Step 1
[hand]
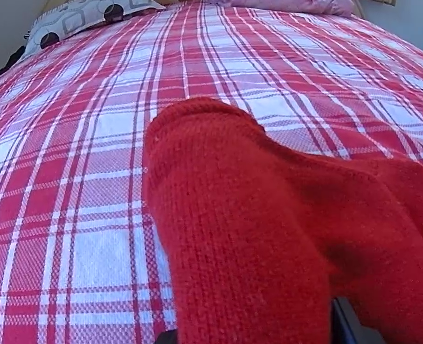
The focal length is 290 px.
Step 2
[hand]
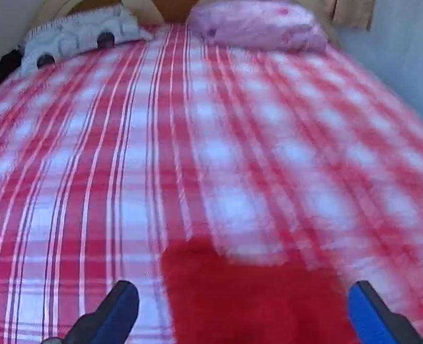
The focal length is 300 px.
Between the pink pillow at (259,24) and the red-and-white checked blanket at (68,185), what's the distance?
0.917 metres
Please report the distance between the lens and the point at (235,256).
0.352 metres
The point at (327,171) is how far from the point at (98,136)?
0.435 metres
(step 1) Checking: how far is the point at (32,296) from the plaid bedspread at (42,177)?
0.116 metres
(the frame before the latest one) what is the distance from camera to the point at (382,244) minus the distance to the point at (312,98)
-0.182 metres
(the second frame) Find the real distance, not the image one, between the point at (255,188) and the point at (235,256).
0.130 metres
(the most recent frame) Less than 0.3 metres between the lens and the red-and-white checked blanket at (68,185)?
no
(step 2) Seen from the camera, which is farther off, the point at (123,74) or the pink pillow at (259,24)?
the pink pillow at (259,24)
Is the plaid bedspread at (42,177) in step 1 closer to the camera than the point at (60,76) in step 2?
yes
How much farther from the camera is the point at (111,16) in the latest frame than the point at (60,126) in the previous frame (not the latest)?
0.700 metres
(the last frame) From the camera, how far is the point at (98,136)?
0.541 metres
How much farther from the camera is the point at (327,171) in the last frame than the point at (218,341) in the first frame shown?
0.425 metres
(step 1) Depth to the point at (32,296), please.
0.137 metres
